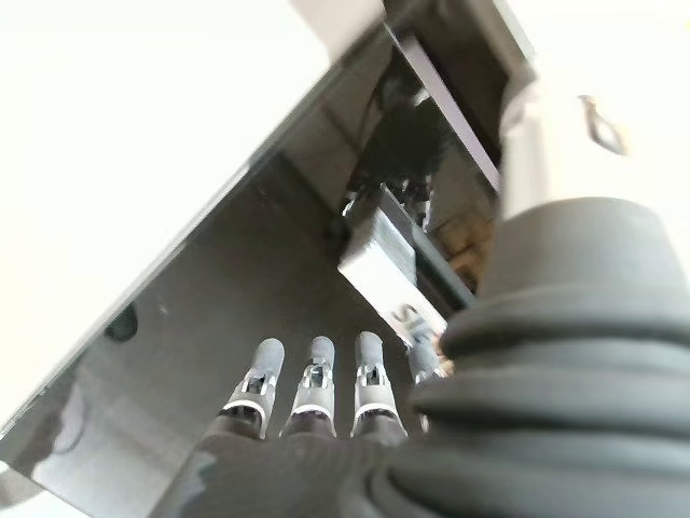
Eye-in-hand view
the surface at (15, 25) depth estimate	15 centimetres
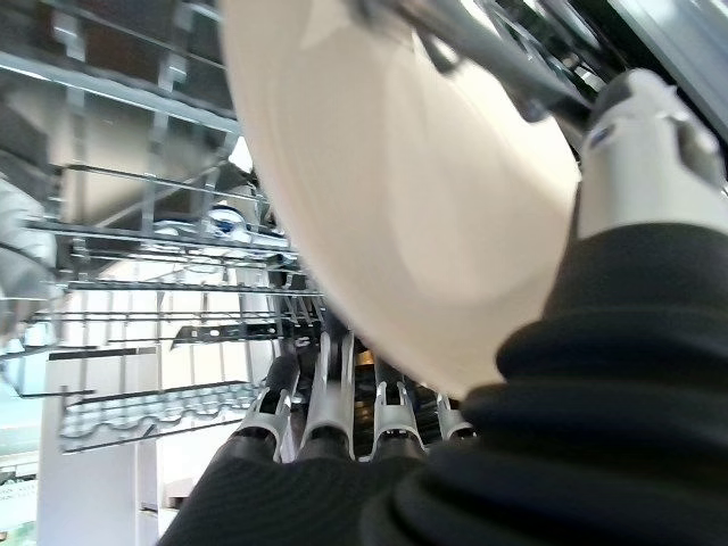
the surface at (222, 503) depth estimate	6 centimetres
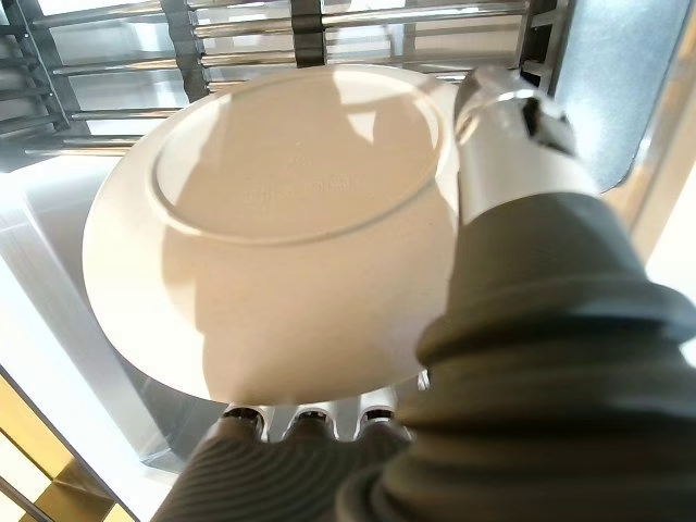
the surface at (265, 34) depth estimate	21 centimetres
